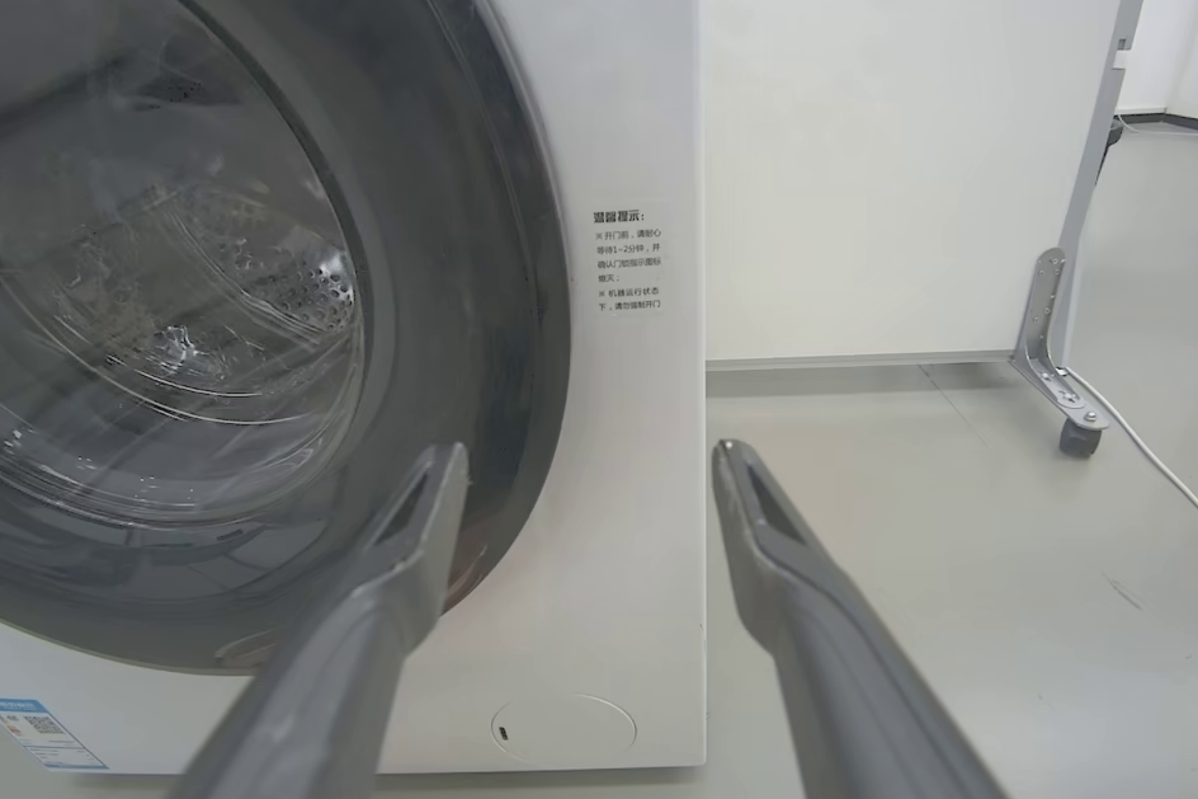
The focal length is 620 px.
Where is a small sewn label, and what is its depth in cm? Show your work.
Pixel: (630, 239)
Opposite edges: (623, 203), (640, 314)
Size in pixels = sqrt((640 - 623)^2 + (314 - 203)^2) = 112 px
Actual size ≈ 5.1 cm
Distance = focal length * actual size / size in pixels = 620 * 5.1 / 112 = 28.2 cm
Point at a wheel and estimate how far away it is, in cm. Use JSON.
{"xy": [1081, 438], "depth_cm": 80.3}
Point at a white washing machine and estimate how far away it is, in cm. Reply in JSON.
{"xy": [251, 216], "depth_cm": 31.5}
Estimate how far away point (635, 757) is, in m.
0.51
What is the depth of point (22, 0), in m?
0.24
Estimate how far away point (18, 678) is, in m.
0.45
